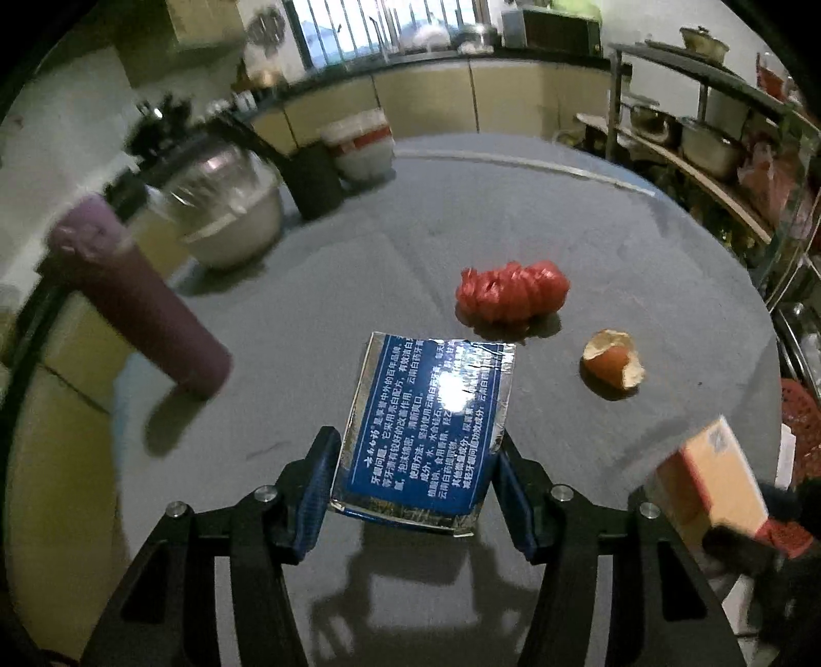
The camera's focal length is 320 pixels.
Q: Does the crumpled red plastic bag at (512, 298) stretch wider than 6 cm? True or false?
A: False.
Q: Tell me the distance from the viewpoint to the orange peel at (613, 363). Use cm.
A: Close to 18.0 cm.
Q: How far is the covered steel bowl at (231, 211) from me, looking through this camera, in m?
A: That's 0.315 m.
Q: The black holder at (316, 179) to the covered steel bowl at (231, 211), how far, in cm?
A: Estimated: 12.8 cm.
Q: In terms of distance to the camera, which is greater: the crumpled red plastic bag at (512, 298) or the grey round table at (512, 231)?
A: The grey round table is the farther one.
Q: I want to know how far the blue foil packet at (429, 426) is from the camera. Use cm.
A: Roughly 10.3 cm from the viewpoint.
